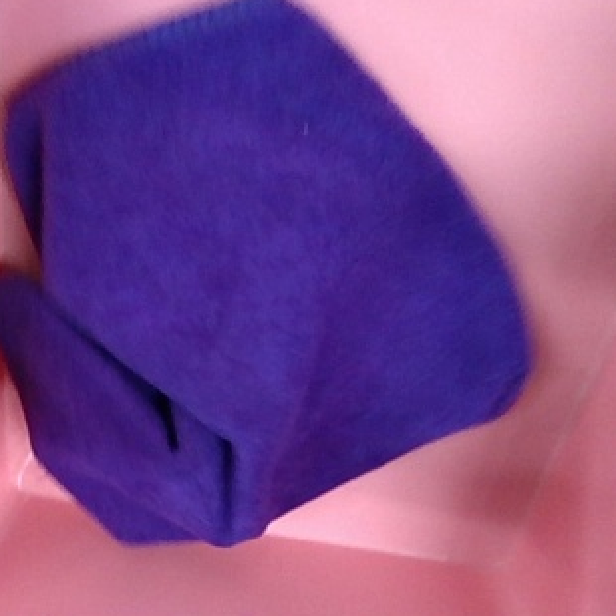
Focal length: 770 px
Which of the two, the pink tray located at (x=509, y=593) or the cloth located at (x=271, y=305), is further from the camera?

Farther: the pink tray

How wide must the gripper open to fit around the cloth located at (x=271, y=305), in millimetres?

It measures about 164 mm.

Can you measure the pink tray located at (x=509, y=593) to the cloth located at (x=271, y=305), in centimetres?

About 17.9 cm.

